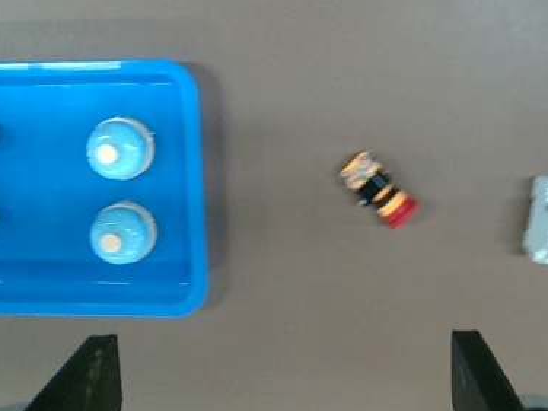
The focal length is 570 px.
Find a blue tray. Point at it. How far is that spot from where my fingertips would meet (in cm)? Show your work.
Where the fingertips would meet: pixel (285, 343), depth ≈ 16.4 cm
Blue tray: pixel (44, 72), depth ≈ 55.1 cm
Ahead = object depth − fingertip depth = 55.1 − 16.4 = 38.7 cm
Right of the fingertips ≈ -26.2 cm
Down from the fingertips ≈ -12.4 cm
Straight-line distance = √(ahead² + right² + down²) = √(38.7² + (-26.2)² + (-12.4)²) = 48.4 cm
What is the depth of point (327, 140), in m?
0.57
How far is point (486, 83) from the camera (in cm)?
55.2
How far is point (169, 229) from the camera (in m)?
0.60
